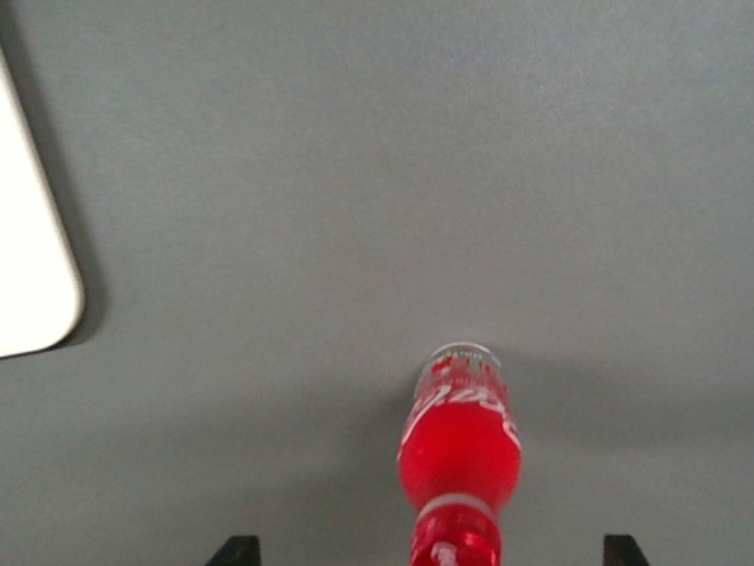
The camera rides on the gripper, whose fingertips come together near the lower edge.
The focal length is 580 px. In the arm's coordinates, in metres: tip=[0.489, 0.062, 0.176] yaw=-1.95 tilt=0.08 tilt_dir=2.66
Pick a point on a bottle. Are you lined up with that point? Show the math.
Bottle: pixel (459, 450)
Where the gripper would land: (430, 514)
Gap right in the picture ≈ 0.008 m
Gap up in the picture ≈ 0.004 m
Picture right, in the arm's axes = (cos(yaw), sin(yaw)) = (cos(-1.95), sin(-1.95)) = (-0.370, -0.929)
Picture up, in the arm's axes = (-sin(yaw), cos(yaw)) = (0.929, -0.370)
Move = gap right × picture right + gap up × picture up = 0.008 × (-0.370, -0.929) + 0.004 × (0.929, -0.370) = (0.001, -0.009) m
Goal = tip + move = (0.489, 0.062) + (0.001, -0.009) = (0.490, 0.053) m
Distance to move = √(0.001² + (-0.009)²) = 0.009 m
Lined up (within 0.02 m)? 0.009 < 0.02, so yes
